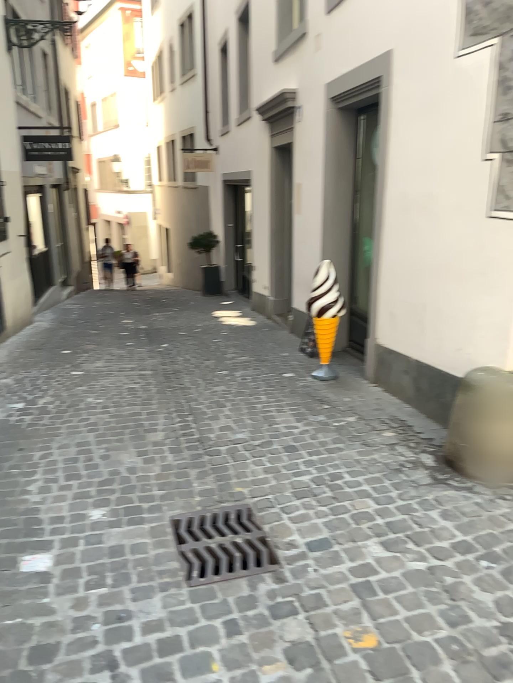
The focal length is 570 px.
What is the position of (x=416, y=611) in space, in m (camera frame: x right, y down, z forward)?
(0.53, 0.90, 1.89)

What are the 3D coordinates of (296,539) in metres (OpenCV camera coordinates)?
(0.16, 0.82, 2.34)

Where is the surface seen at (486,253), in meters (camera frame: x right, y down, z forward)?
(1.15, -0.43, 2.86)

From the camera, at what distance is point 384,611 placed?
1.90 meters

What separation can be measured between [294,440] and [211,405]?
2.92ft

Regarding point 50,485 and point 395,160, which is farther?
point 395,160

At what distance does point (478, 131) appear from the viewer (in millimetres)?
2852

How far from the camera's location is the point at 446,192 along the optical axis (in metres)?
3.18

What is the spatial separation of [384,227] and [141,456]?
2284 mm

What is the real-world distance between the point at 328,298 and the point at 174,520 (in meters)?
2.61

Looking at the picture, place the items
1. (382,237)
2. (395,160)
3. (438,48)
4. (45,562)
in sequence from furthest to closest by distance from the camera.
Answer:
(382,237) > (395,160) > (438,48) > (45,562)

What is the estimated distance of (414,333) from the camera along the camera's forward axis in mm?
3650

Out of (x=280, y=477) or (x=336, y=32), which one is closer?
(x=280, y=477)

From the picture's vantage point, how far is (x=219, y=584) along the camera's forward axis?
2102mm

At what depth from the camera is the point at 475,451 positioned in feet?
8.64

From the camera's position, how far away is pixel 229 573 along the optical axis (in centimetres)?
218

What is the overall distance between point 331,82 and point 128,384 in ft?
10.1

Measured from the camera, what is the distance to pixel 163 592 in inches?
80.9

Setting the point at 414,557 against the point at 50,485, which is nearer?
the point at 414,557

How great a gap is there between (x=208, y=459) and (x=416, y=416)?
4.43 feet

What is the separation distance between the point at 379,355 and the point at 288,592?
2.52 m

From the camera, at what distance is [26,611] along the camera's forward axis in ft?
6.44

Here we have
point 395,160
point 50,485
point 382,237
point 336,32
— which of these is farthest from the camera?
point 336,32
